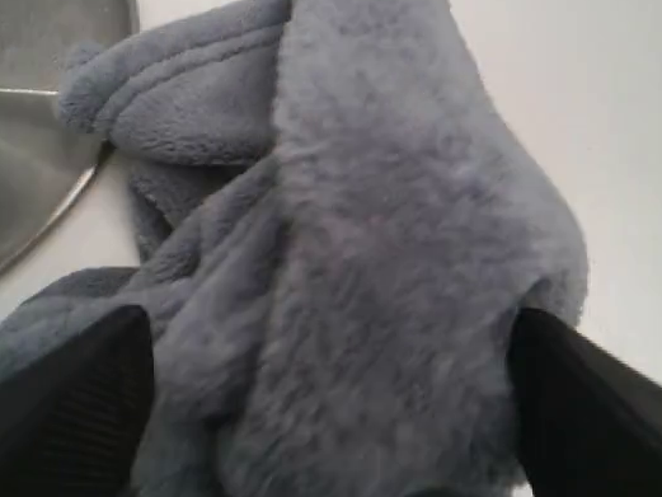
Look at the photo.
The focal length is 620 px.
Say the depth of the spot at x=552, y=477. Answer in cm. 10.3 cm.
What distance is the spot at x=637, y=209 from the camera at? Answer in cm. 24.3 cm.
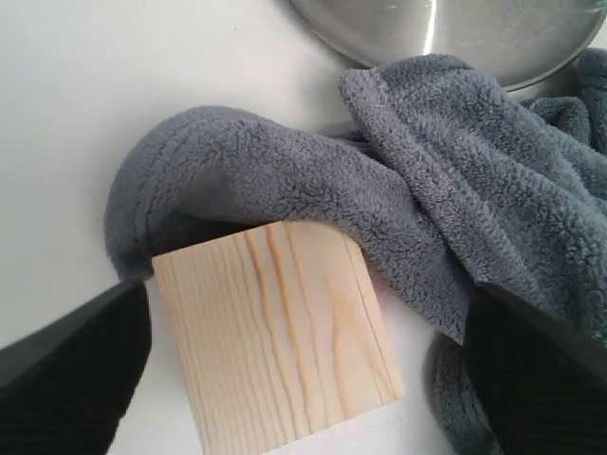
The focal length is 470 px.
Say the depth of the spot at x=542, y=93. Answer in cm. 30.5 cm.
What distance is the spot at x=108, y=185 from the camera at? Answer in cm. 25.0 cm.
